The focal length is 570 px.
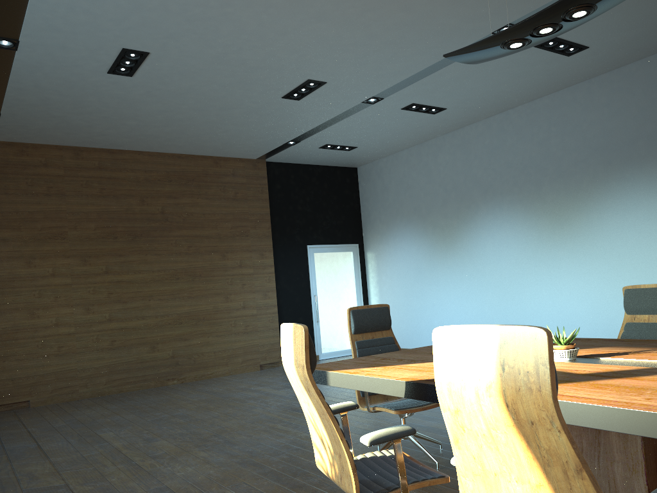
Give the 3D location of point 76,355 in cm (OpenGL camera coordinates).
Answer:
(-365, -120, -822)

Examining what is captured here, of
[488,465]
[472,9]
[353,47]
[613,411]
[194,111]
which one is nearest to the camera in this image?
[488,465]

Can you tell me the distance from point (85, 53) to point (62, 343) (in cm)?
437

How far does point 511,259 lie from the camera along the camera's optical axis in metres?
8.48

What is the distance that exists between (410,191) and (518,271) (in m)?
2.70

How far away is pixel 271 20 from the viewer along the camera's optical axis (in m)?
5.09

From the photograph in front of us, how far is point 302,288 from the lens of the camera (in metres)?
10.6

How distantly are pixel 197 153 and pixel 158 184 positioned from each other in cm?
85

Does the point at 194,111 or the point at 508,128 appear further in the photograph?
the point at 508,128

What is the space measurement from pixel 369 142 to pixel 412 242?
6.43ft

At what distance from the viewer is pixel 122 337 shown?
28.2 ft

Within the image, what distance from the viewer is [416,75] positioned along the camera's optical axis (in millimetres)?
6720

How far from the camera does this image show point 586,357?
9.79ft

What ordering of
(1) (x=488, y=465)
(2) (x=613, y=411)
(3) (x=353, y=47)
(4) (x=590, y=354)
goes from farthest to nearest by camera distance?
1. (3) (x=353, y=47)
2. (4) (x=590, y=354)
3. (2) (x=613, y=411)
4. (1) (x=488, y=465)

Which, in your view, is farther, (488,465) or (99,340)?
(99,340)

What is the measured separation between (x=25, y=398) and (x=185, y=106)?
4.56 meters

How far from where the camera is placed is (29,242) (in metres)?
8.00

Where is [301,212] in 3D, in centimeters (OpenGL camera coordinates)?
(-50, 113, -1067)

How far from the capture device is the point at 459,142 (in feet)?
30.3

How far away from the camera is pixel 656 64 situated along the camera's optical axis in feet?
21.8

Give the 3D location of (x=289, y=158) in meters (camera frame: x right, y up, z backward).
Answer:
(-0.71, 2.06, -10.29)

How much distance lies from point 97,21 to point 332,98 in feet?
10.3
